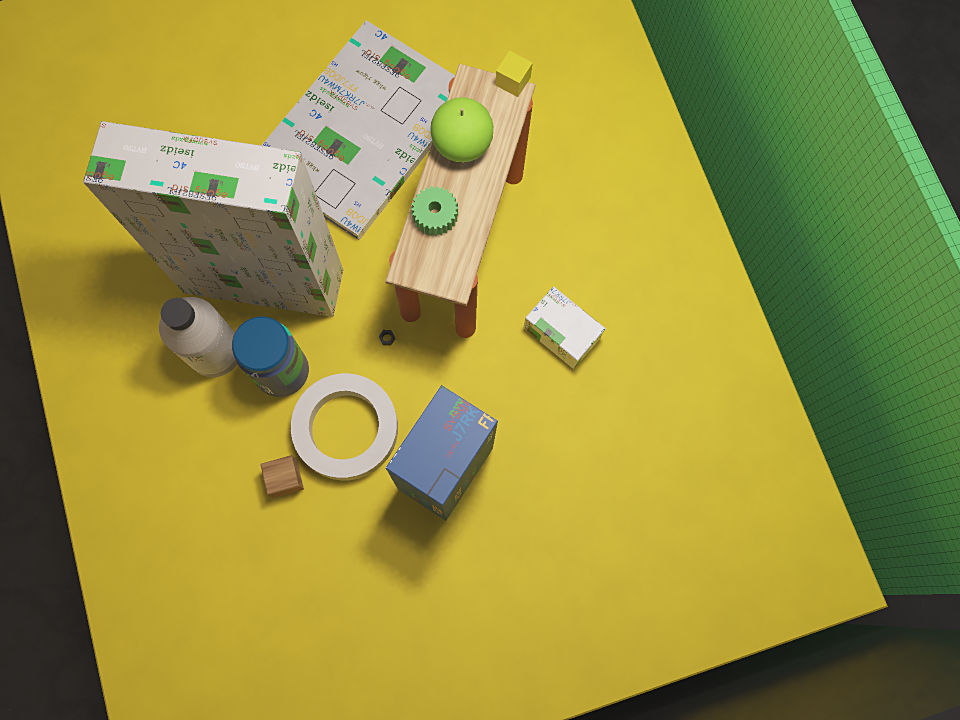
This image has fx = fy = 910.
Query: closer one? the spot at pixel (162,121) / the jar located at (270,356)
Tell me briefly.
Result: The jar located at (270,356) is nearer.
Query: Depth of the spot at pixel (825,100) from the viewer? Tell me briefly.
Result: Approximately 93.3 centimetres.
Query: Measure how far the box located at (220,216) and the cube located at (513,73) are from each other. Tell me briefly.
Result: That's roughly 32.7 centimetres.
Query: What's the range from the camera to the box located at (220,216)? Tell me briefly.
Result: Looks like 79.5 centimetres.
